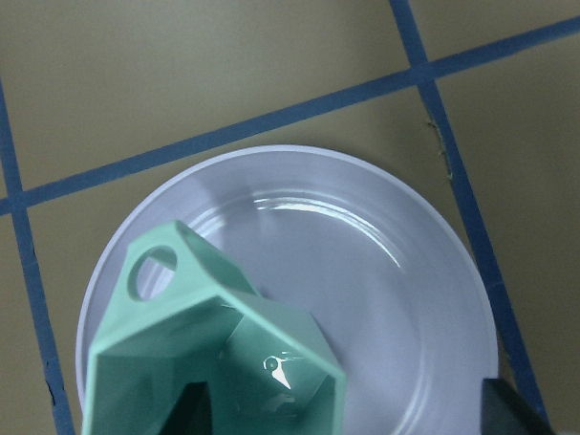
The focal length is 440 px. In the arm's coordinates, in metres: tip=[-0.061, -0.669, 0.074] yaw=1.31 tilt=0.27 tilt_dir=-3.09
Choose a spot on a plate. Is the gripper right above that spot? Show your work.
Plate: at (330, 234)
Going straight down, the gripper lands at: (345, 362)
Error right in the picture ≈ -0.006 m
Error up in the picture ≈ 0.064 m
Picture right, in the arm's axes = (cos(yaw), sin(yaw)) = (cos(1.31), sin(1.31)) = (0.258, 0.966)
Picture up, in the arm's axes = (-sin(yaw), cos(yaw)) = (-0.966, 0.258)
Move = error right × picture right + error up × picture up = -0.006 × (0.258, 0.966) + 0.064 × (-0.966, 0.258) = (-0.063, 0.011) m
Target = tip + move = (-0.061, -0.669) + (-0.063, 0.011) = (-0.124, -0.658) m
Length of the move = √((-0.063)² + 0.011²) = 0.064 m
Lined up (within 0.02 m)? 0.064 ≥ 0.02, so no
